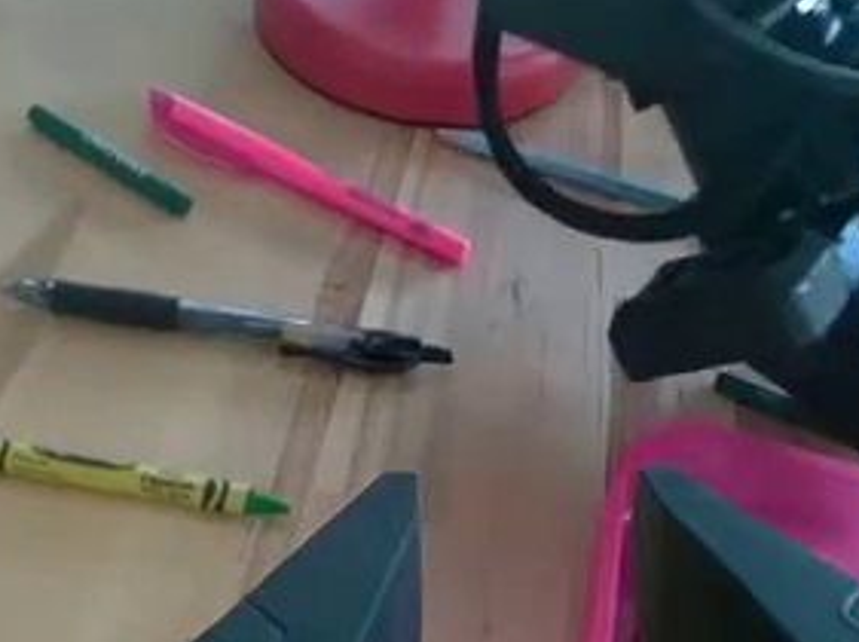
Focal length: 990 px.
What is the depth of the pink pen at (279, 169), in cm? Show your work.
Physical size ≈ 13.2 cm
Edges: (150, 105), (462, 260)
Size in the image = √((462 - 150)² + (260 - 105)²) = 348 px
Depth = focal length · physical size / size in the image = 990 · 13.2 / 348 = 37.6 cm
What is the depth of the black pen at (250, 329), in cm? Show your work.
Physical size ≈ 14.1 cm
Edges: (7, 289), (450, 363)
Size in the image = √((450 - 7)² + (363 - 289)²) = 449 px
Depth = focal length · physical size / size in the image = 990 · 14.1 / 449 = 31.1 cm
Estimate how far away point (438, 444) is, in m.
0.304
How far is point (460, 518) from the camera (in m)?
0.289
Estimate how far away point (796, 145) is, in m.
0.264
